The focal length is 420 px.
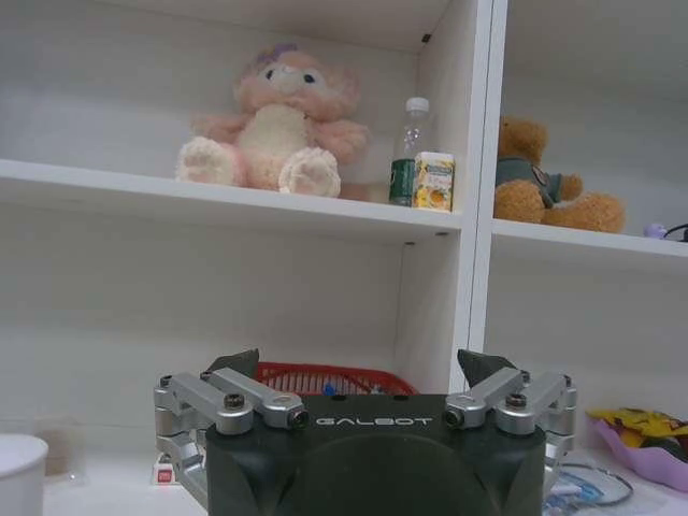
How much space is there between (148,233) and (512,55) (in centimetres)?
67.4

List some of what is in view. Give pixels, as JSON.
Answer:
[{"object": "brown teddy bear", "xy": [545, 188]}, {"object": "water bottle", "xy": [405, 151]}]

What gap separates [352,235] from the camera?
0.635m

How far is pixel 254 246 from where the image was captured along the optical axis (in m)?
0.688

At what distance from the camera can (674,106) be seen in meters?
0.803

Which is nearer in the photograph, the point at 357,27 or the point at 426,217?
the point at 426,217

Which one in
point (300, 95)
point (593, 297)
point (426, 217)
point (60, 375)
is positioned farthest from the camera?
point (593, 297)

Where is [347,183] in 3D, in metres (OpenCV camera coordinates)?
(0.015, -0.127, 0.683)

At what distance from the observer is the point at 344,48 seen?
719mm

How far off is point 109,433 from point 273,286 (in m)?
0.324

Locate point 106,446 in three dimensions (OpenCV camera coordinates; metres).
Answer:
(-0.318, 0.254, 0.573)

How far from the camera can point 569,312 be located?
75.7cm

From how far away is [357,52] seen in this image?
28.42 inches

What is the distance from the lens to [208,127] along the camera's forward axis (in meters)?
0.583

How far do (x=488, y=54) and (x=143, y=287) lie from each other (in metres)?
0.591

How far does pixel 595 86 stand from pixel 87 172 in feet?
2.786

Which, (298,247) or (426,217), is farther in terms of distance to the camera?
(298,247)

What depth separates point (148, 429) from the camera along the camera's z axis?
0.644 m
